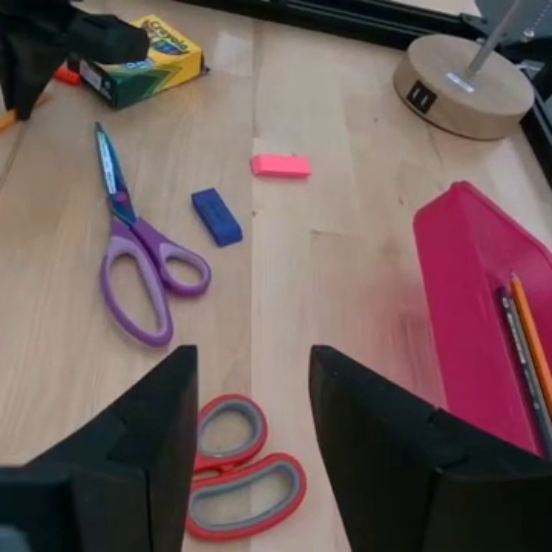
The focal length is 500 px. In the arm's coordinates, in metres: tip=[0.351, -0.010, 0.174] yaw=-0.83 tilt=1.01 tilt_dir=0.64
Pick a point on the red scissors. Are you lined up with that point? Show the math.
Red scissors: at (233, 462)
Where the gripper would land if lowered vertically: (166, 525)
Gap right in the picture ≈ 0.035 m
Gap up in the picture ≈ 0.032 m
Picture right, in the arm's axes = (cos(yaw), sin(yaw)) = (cos(-0.83), sin(-0.83)) = (0.675, -0.738)
Picture up, in the arm's axes = (-sin(yaw), cos(yaw)) = (0.738, 0.675)
Move = gap right × picture right + gap up × picture up = 0.035 × (0.675, -0.738) + 0.032 × (0.738, 0.675) = (0.047, -0.004) m
New position = tip + move = (0.351, -0.010) + (0.047, -0.004) = (0.398, -0.014) m
Length of the move = √(0.047² + (-0.004)²) = 0.047 m
Lined up (within 0.02 m)? 0.047 ≥ 0.02, so no
